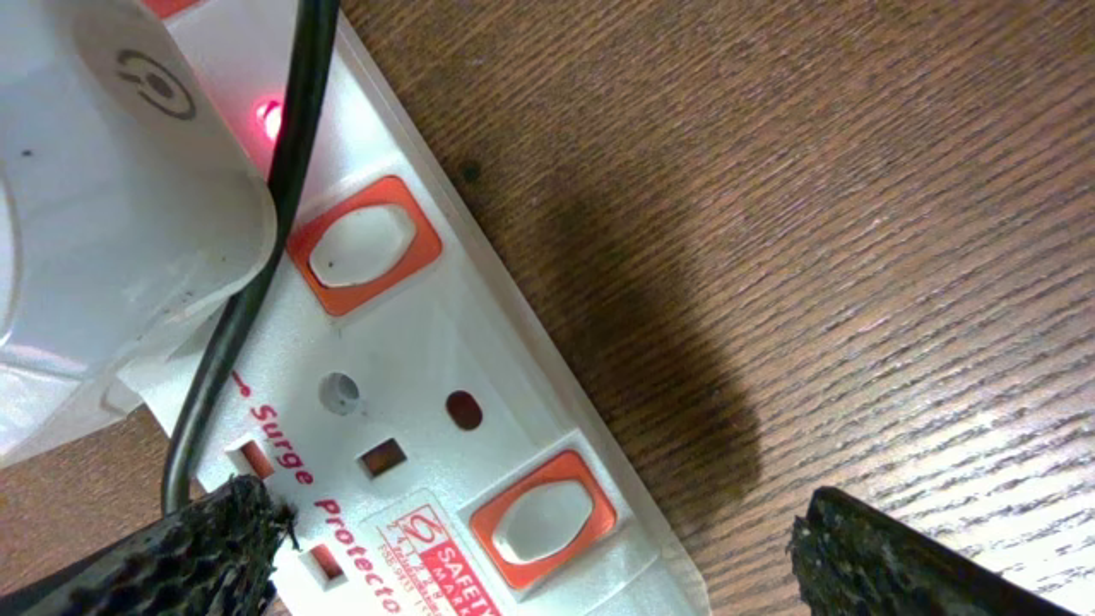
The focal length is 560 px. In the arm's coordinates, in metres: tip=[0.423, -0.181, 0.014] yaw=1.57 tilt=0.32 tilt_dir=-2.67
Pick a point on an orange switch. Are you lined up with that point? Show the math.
Orange switch: pixel (546, 512)
Going straight down, the gripper lands at: (541, 510)
Gap right in the image ≈ 0.001 m
Gap up in the image ≈ 0.001 m
Image right, in the arm's axes = (cos(yaw), sin(yaw)) = (cos(1.57), sin(1.57)) = (0.001, 1.000)
Image up, in the arm's axes = (-sin(yaw), cos(yaw)) = (-1.000, 0.001)
Move = gap right · image right + gap up · image up = 0.001 · (0.001, 1.000) + 0.001 · (-1.000, 0.001) = (-0.001, 0.001) m
New position = tip + move = (0.423, -0.181) + (-0.001, 0.001) = (0.422, -0.180) m
Length of the move = √((-0.001)² + 0.001²) = 0.001 m
Lined up (within 0.02 m)? 0.001 < 0.02, so yes
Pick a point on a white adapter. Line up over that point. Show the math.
White adapter: pixel (103, 189)
Going straight down, the gripper lands at: (541, 510)
Gap right in the image ≈ -0.042 m
Gap up in the image ≈ 0.052 m
Image right, in the arm's axes = (cos(yaw), sin(yaw)) = (cos(1.57), sin(1.57)) = (0.001, 1.000)
Image up, in the arm's axes = (-sin(yaw), cos(yaw)) = (-1.000, 0.001)
Move = gap right · image right + gap up · image up = -0.042 · (0.001, 1.000) + 0.052 · (-1.000, 0.001) = (-0.052, -0.042) m
New position = tip + move = (0.423, -0.181) + (-0.052, -0.042) = (0.371, -0.223) m
Length of the move = √((-0.052)² + (-0.042)²) = 0.067 m
Lined up already (within 0.02 m)? 0.067 ≥ 0.02, so no
